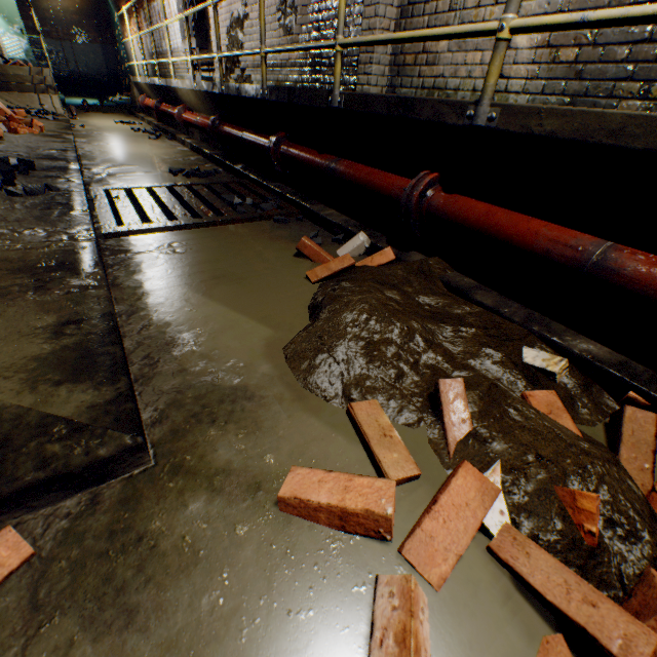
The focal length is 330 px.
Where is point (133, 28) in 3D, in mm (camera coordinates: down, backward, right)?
(-11976, -13102, -7759)

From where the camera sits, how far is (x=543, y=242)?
4.95 ft

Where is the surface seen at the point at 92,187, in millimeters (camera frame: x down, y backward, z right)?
(-1402, -3262, -2339)

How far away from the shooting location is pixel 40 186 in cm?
267

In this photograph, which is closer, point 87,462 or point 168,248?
point 87,462

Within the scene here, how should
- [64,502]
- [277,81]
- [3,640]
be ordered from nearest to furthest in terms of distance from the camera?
[3,640], [64,502], [277,81]

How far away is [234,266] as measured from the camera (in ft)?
7.09

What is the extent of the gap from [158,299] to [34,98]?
9.61 metres

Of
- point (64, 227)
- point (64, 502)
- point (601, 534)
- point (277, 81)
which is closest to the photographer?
point (601, 534)

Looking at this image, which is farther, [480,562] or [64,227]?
[64,227]

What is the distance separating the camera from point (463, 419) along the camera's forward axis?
113cm

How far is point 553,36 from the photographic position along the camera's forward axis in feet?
7.73

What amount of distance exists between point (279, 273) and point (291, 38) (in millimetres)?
4810

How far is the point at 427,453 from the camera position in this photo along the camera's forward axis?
3.64 feet

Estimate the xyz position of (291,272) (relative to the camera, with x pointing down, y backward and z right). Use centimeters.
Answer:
(-37, -215, -24)

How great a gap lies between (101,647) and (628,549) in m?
1.23

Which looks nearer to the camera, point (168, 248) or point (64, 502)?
point (64, 502)

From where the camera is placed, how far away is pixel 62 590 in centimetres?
75

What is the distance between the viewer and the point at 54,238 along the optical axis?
6.50 ft

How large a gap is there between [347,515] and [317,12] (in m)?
5.75

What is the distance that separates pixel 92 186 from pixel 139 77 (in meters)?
7.00

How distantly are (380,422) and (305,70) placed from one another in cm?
555

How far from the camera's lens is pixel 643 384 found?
1.29 meters
